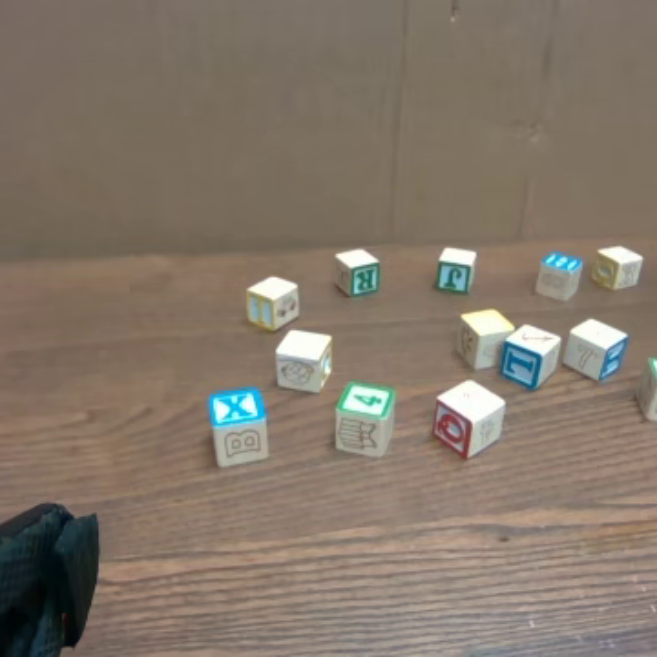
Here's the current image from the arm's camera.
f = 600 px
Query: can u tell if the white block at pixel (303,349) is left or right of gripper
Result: left
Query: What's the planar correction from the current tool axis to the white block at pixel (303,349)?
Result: left by 4.1 cm, then down by 11.6 cm
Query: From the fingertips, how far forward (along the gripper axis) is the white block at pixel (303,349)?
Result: about 28.3 cm
